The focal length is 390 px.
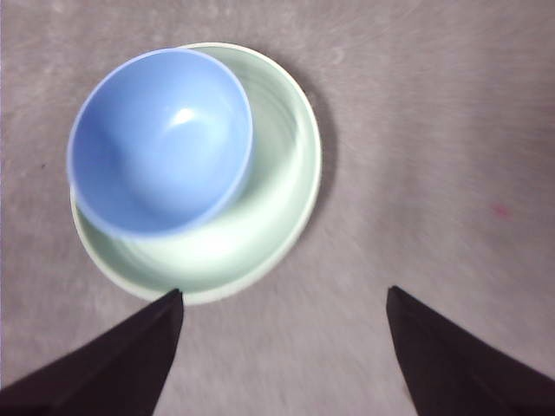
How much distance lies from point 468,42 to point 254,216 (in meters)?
0.208

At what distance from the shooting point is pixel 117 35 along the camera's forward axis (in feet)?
1.222

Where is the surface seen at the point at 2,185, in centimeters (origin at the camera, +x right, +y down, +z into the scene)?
(-26.0, -1.9, 36.1)

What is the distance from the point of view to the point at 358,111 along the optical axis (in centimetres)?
30.3

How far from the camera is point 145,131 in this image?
1.072 ft

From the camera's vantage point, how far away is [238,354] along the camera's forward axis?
28.1cm

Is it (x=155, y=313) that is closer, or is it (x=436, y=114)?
(x=155, y=313)

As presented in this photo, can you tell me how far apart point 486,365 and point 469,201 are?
8.48 inches

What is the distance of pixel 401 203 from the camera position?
28.0 cm

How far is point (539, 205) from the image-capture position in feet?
0.856

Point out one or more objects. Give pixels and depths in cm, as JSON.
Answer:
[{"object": "blue bowl", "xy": [160, 139], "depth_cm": 33.2}]

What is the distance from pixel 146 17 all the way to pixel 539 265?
383 millimetres

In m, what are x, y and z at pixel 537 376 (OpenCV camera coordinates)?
(0.048, 0.032, 0.074)

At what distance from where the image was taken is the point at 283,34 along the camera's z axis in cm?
33.4

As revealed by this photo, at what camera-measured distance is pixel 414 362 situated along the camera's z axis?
0.102 meters

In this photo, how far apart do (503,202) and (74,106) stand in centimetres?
36.8

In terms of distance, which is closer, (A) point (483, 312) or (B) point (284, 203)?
(A) point (483, 312)

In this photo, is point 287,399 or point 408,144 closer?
point 287,399
